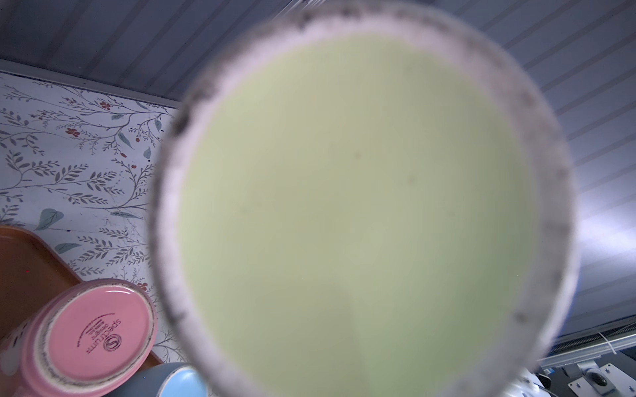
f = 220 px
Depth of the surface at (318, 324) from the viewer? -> 8.3 centimetres
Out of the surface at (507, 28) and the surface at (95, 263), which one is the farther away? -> the surface at (507, 28)
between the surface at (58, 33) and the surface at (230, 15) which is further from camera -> the surface at (230, 15)
